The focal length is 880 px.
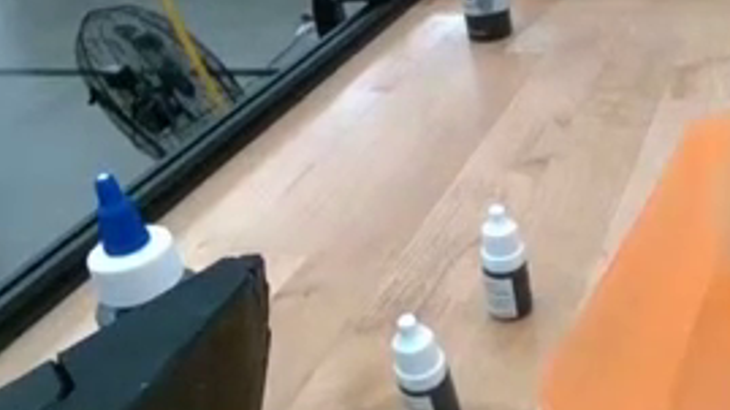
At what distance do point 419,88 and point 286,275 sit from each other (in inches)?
8.62

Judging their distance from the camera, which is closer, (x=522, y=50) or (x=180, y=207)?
(x=180, y=207)

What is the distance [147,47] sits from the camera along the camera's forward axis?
86.42 inches

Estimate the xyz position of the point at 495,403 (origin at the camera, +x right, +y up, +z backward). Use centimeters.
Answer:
(4.9, -7.2, -32.9)

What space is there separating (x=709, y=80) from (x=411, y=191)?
0.660 feet

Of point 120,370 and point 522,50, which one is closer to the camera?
point 120,370

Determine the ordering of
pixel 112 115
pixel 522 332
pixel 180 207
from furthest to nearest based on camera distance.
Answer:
pixel 112 115, pixel 180 207, pixel 522 332

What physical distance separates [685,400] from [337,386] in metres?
0.131

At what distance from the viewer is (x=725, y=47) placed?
21.96 inches

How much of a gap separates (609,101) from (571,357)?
1.041 ft

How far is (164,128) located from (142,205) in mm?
1812

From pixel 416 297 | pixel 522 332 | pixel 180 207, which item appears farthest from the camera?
pixel 180 207

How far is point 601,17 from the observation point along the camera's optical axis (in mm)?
651

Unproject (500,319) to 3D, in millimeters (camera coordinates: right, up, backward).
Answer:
(57, -47, -369)

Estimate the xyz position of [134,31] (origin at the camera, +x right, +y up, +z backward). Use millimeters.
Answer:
(-568, 434, -2198)

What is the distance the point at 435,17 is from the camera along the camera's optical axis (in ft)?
2.397

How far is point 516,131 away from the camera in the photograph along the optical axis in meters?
0.516

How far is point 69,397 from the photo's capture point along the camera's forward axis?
0.072 metres

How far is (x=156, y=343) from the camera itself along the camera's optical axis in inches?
3.22

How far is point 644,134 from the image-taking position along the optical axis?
1.573ft

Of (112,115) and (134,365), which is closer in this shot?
(134,365)

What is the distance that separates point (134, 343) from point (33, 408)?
0.013 meters

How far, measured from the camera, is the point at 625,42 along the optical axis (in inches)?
23.54
